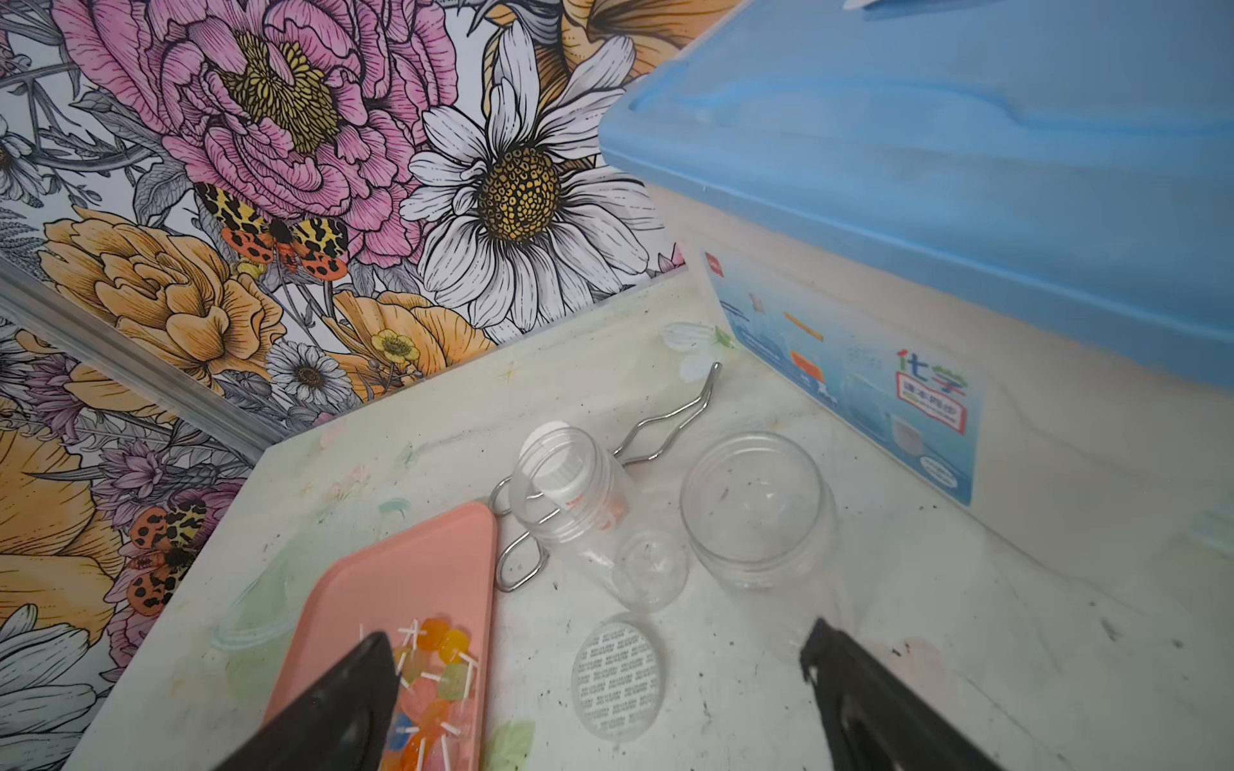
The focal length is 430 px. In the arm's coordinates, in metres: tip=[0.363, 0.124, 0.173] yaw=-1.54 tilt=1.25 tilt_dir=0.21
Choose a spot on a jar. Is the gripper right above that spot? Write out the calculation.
Jar: pixel (576, 507)
Spot straight below the gripper: (772, 745)
Offset right in the image ≈ -0.089 m
Offset up in the image ≈ 0.119 m
Image right, in the arm's axes = (cos(yaw), sin(yaw)) = (cos(-1.54), sin(-1.54)) = (0.031, -1.000)
Image up, in the arm's axes = (-sin(yaw), cos(yaw)) = (1.000, 0.031)
Move = offset right × image right + offset up × image up = -0.089 × (0.031, -1.000) + 0.119 × (1.000, 0.031) = (0.116, 0.093) m
Target = tip + move = (0.363, 0.124) + (0.116, 0.093) = (0.479, 0.217) m
Distance to move = √(0.116² + 0.093²) = 0.149 m
Lined up (within 0.02 m)? 0.149 ≥ 0.02, so no
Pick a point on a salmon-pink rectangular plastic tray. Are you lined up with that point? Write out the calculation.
Salmon-pink rectangular plastic tray: pixel (421, 576)
Spot straight below the gripper: (772, 745)
Offset right in the image ≈ -0.267 m
Offset up in the image ≈ 0.120 m
Image right, in the arm's axes = (cos(yaw), sin(yaw)) = (cos(-1.54), sin(-1.54)) = (0.031, -1.000)
Image up, in the arm's axes = (-sin(yaw), cos(yaw)) = (1.000, 0.031)
Move = offset right × image right + offset up × image up = -0.267 × (0.031, -1.000) + 0.120 × (1.000, 0.031) = (0.112, 0.271) m
Target = tip + move = (0.363, 0.124) + (0.112, 0.271) = (0.475, 0.395) m
Distance to move = √(0.112² + 0.271²) = 0.293 m
Lined up (within 0.02 m)? 0.293 ≥ 0.02, so no
